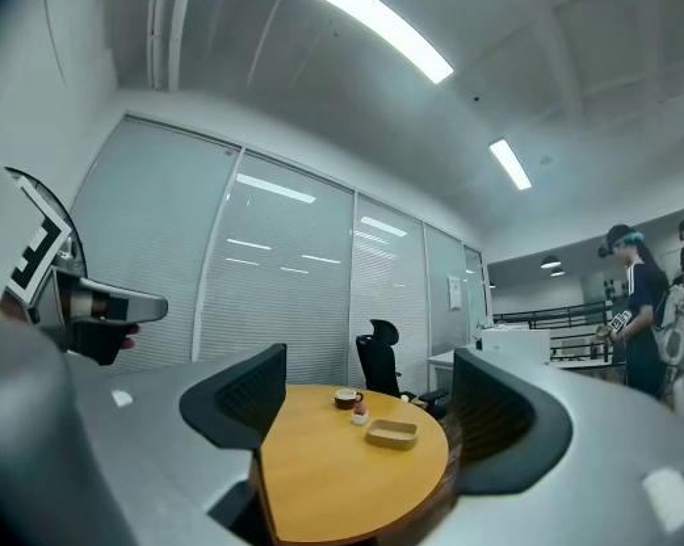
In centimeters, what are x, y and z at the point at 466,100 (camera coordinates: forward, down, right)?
(153.1, -201.0, 139.8)

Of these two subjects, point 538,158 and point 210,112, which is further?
point 538,158

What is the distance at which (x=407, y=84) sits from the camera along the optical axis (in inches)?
59.25

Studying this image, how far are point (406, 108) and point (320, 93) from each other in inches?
39.17

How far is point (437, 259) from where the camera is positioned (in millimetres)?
2337

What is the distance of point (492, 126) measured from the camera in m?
1.744

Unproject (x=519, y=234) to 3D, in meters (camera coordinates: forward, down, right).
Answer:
(2.612, -0.632, 3.071)

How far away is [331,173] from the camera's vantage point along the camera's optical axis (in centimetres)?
170.9

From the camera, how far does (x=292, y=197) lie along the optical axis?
1.499 metres

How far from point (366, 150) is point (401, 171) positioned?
53.2 centimetres

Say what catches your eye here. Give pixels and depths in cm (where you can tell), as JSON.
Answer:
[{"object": "shallow tan container", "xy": [391, 433], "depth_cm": 57.6}, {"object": "table", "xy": [320, 488]}]

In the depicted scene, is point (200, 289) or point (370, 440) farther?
point (200, 289)

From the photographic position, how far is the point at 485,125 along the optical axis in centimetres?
174.6

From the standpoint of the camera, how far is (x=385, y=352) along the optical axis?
3.727 ft

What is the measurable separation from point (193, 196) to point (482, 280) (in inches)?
159.00

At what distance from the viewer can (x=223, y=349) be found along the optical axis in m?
1.130

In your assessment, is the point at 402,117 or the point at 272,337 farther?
the point at 402,117

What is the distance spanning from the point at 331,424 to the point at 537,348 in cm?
142.7
